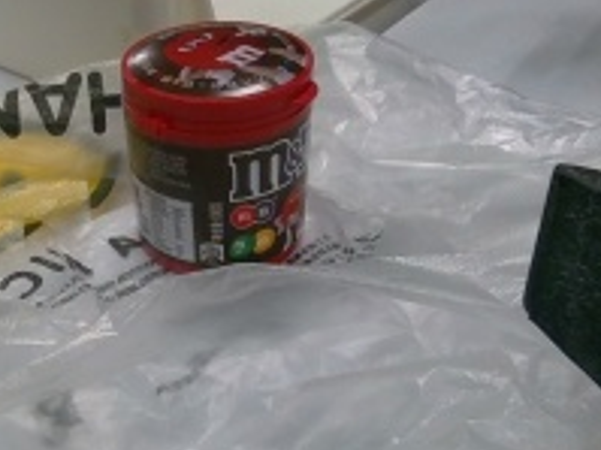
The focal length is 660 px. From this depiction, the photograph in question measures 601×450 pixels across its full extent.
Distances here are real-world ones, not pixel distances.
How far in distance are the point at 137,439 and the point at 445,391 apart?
0.273 feet

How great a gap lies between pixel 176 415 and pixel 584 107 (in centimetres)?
26.8

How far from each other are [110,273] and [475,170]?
14.1 cm

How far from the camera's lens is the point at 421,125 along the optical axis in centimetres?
27.5

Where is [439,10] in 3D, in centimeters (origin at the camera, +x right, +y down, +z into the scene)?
(9.2, -14.6, 46.4)

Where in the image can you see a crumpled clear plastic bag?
(218,397)

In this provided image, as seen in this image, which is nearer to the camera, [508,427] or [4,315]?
[508,427]

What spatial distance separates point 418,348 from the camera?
194 millimetres

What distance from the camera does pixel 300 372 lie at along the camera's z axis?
19.8 centimetres

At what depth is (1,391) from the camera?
0.185 meters

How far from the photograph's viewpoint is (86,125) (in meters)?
0.258

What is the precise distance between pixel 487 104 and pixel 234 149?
12.9 cm

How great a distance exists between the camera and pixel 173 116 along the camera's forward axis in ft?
0.645

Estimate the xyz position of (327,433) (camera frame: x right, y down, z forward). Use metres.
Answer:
(0.006, 0.056, 0.184)

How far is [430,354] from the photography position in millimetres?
188

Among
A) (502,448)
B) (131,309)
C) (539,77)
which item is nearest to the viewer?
(502,448)

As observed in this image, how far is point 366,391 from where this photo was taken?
0.190 meters

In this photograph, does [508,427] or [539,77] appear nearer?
[508,427]
